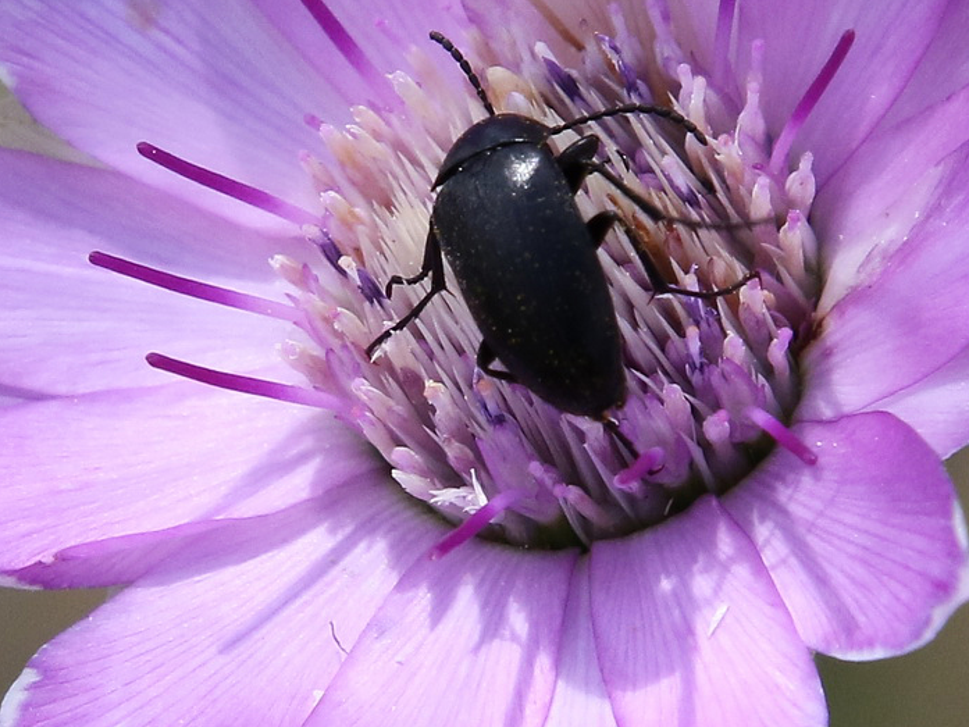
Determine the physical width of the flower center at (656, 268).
Roughly 0.015 meters.
